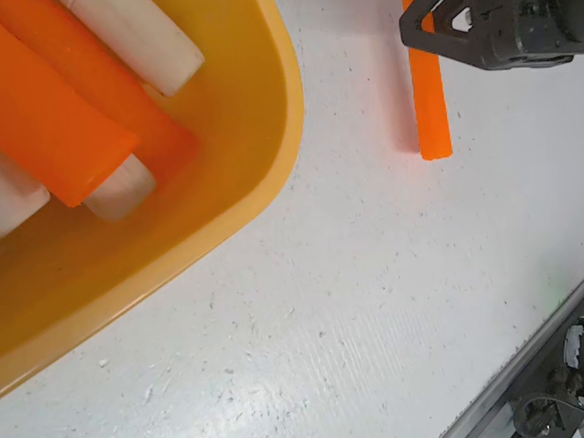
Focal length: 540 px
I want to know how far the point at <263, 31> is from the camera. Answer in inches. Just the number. 7.5
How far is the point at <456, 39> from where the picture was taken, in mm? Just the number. 266
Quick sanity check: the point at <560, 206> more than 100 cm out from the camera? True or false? false
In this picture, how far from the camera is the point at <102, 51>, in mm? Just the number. 208
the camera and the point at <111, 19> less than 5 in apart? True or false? false
